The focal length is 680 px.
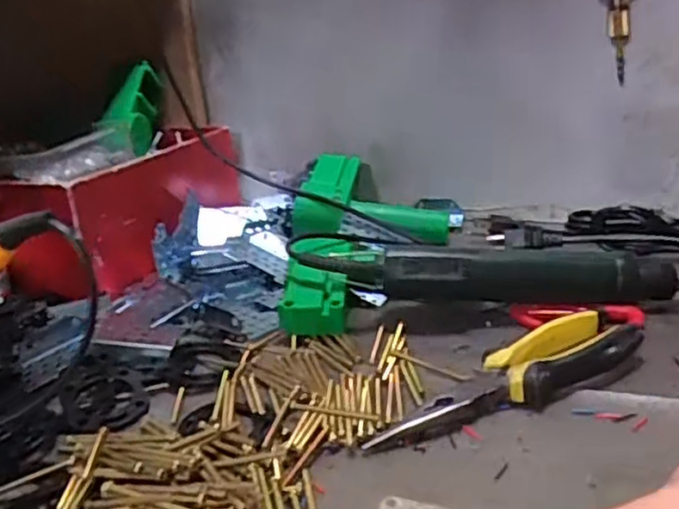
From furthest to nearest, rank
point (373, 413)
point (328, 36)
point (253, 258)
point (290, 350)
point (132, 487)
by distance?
point (328, 36) > point (253, 258) > point (290, 350) > point (373, 413) > point (132, 487)

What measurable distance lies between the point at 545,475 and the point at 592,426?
5.5cm

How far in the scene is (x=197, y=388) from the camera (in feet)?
1.475

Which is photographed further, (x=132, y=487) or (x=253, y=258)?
(x=253, y=258)

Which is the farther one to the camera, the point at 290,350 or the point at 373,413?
the point at 290,350

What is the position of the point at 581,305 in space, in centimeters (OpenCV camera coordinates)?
(17.8, 3.8, 50.0)

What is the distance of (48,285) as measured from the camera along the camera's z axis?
618mm

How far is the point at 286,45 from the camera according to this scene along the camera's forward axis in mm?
733

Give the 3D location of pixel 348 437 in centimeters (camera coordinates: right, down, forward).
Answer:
(0.5, 10.1, 37.5)

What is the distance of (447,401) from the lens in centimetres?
38.8

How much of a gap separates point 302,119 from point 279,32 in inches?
4.97

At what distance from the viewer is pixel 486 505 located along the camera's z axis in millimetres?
316

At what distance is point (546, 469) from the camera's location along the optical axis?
341 mm

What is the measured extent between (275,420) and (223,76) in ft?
1.615

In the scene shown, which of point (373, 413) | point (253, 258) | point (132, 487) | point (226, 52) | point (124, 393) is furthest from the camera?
point (226, 52)

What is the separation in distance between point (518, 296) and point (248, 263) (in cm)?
23.7

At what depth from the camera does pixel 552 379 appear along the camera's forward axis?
1.313 feet

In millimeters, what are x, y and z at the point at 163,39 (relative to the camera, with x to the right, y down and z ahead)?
(-205, -250, 790)

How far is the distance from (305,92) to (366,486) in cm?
54.0

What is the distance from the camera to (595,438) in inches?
14.37

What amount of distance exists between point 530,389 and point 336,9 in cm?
41.9

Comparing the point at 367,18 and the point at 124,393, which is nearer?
the point at 124,393

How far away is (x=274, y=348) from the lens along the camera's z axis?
0.492 meters
